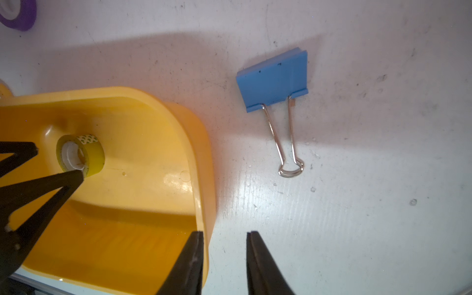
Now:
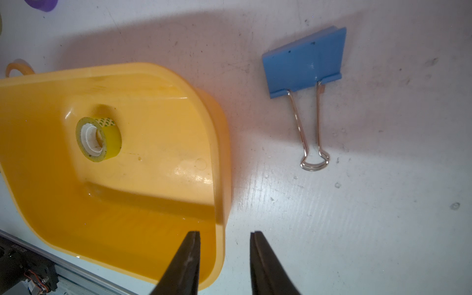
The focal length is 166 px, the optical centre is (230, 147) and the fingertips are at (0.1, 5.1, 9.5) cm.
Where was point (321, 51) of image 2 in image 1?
[287, 70]
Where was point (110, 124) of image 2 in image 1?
[93, 140]
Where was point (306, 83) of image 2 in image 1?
[278, 98]
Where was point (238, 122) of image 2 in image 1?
[219, 135]
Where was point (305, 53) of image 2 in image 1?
[273, 72]
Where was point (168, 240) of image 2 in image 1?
[155, 254]
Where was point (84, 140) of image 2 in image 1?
[65, 158]
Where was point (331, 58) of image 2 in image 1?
[297, 76]
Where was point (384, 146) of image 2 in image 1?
[350, 152]
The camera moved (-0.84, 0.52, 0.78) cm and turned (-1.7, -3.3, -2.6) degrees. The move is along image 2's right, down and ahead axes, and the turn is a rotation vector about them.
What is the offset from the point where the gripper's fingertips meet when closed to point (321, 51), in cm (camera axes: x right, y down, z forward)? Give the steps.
In image 1: (287, 70)
Lens distortion: small
With the camera's turn undone = (287, 70) rotated by (1.7, 3.3, 2.6) degrees = (303, 65)
Disparity in x = 303 - 321 = -18 px
Pixels from centre = 303 - 230 = 73 px
Depth = (focal length · move right - pixels from centre · move ahead) / disparity = (166 · (-0.84) - 73 · 0.78) / (-18) = (-139.44 - 56.94) / (-18) = -196.38 / (-18) = 10.9 cm
Right of the camera ≈ 6.1 cm
Down from the camera ≈ -5.9 cm
From the fingertips = (right, down, depth) - fingertips = (6.1, -5.9, 10.9) - (0.1, 5.1, 9.5) = (6.0, -11.0, 1.4) cm
Between the fingers? no
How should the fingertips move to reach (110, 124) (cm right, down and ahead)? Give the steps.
In image 1: (93, 140)
Lens distortion: small
With the camera's turn undone = (93, 140) rotated by (1.7, 3.3, 2.6) degrees = (109, 130)
Disparity in y = 130 - 124 = 6 px, too small to triangulate
Estimated depth ≈ 18.7 cm
Right of the camera ≈ -13.5 cm
Down from the camera ≈ -2.4 cm
From the fingertips = (right, down, depth) - fingertips = (-13.5, -2.4, 18.7) - (0.1, 5.1, 9.5) = (-13.6, -7.5, 9.2) cm
Between the fingers? no
